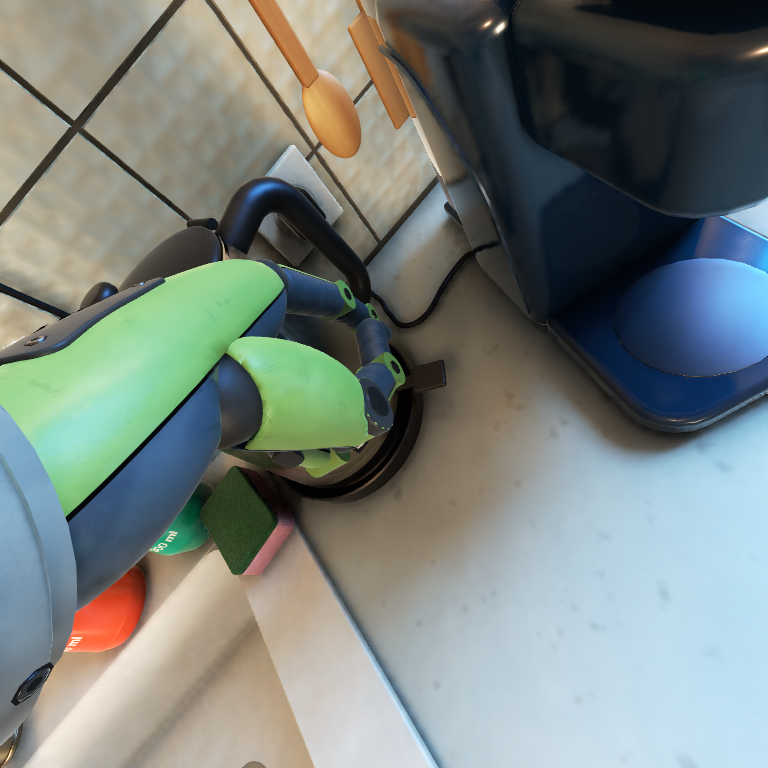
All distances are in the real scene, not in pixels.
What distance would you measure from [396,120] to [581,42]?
27.6 centimetres

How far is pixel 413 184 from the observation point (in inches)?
17.89

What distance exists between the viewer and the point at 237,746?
0.48 metres

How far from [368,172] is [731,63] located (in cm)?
38.1

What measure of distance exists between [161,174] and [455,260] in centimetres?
28.8

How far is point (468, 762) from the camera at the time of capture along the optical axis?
23.1cm

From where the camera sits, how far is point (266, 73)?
1.019 feet

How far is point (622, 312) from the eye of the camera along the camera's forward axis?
26.6 cm

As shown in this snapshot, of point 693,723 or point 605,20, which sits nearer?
point 605,20

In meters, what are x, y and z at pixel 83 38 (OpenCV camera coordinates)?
(-0.202, -0.233, 0.243)

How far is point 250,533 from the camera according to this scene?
34.1 centimetres

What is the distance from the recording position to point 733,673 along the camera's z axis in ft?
0.63

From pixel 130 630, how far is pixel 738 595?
54.3cm

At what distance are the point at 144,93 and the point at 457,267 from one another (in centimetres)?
30.1

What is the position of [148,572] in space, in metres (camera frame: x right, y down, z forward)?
(-0.284, 0.227, 0.435)

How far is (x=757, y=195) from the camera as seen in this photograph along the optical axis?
0.11m

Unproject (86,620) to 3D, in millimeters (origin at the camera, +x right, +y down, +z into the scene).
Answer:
(-305, 242, 370)

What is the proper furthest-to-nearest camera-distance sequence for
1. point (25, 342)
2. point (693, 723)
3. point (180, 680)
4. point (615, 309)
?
point (180, 680) > point (615, 309) > point (693, 723) > point (25, 342)

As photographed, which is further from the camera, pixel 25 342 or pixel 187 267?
pixel 187 267

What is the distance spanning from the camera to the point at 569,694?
221mm

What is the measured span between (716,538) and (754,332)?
0.13 meters

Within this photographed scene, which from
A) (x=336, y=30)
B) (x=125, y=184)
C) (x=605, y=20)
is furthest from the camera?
(x=336, y=30)

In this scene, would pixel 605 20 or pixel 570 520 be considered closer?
pixel 605 20
